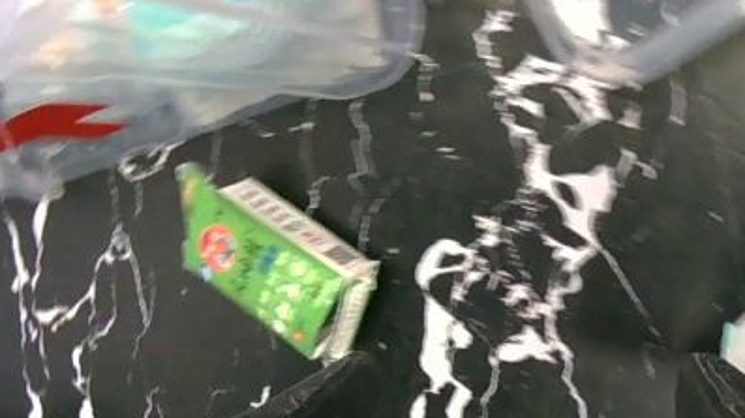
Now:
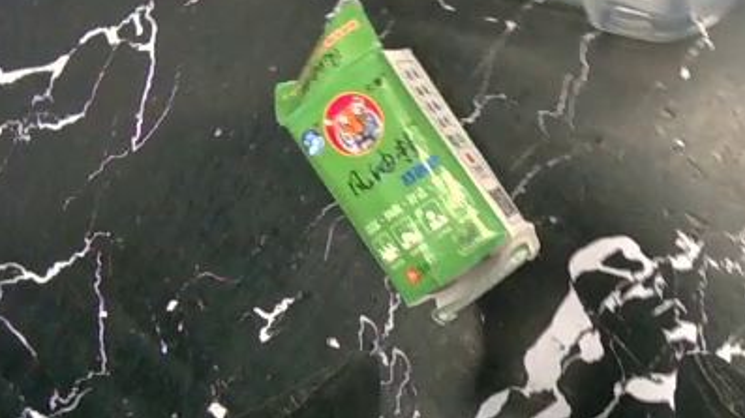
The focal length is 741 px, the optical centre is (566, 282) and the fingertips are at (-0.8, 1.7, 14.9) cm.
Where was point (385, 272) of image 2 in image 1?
[287, 341]
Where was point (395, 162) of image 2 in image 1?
[251, 262]
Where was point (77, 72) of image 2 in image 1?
[102, 290]
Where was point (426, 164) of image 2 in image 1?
[269, 253]
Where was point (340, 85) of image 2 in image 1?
[200, 226]
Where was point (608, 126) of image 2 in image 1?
[396, 163]
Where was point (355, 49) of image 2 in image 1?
[200, 198]
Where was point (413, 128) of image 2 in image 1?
[252, 232]
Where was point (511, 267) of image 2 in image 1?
[358, 300]
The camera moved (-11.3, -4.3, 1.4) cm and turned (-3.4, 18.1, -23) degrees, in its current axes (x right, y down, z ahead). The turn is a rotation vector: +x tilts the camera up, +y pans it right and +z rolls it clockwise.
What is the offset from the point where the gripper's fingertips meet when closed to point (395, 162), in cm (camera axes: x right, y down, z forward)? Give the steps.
Match in image 1: (251, 262)
Lens distortion: small
With the camera's turn undone = (251, 262) rotated by (3.4, -18.1, 23) degrees = (-25, 7)
Shift in x = -25 - 395 = -420 px
Pixels from centre = -25 - 566 = -591 px
Depth = (focal length × move right - pixels from centre × move ahead) / shift = (741 × (-11.3) - (-591) × 1.4) / (-420) = (-8373.3 - (-827.4)) / (-420) = -7545.9 / (-420) = 18.0 cm
Right of the camera = (x - centre x) × depth / focal length = (395 - 566) × 18.0 / 741 = -4.2 cm
Down from the camera = (y - centre y) × depth / focal length = (162 - 282) × 18.0 / 741 = -2.9 cm
Offset = (right, down, depth) - fingertips = (-4.2, -2.9, 18.0) - (-0.8, 1.7, 14.9) = (-3.4, -4.6, 3.1) cm
Between the fingers? no
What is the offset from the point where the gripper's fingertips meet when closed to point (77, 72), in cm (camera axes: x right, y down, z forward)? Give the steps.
Match in image 1: (102, 290)
Lens distortion: small
With the camera's turn undone = (102, 290) rotated by (3.4, -18.1, 23) degrees = (-262, -56)
Shift in x = -262 - 77 = -339 px
Pixels from centre = -262 - 566 = -828 px
Depth = (focal length × move right - pixels from centre × move ahead) / shift = (741 × (-11.3) - (-828) × 1.4) / (-339) = (-8373.3 - (-1159.2)) / (-339) = -7214.1 / (-339) = 21.3 cm
Right of the camera ≈ -14.2 cm
Down from the camera ≈ -6.1 cm
Offset = (right, down, depth) - fingertips = (-14.2, -6.1, 21.3) - (-0.8, 1.7, 14.9) = (-13.4, -7.8, 6.4) cm
Between the fingers? no
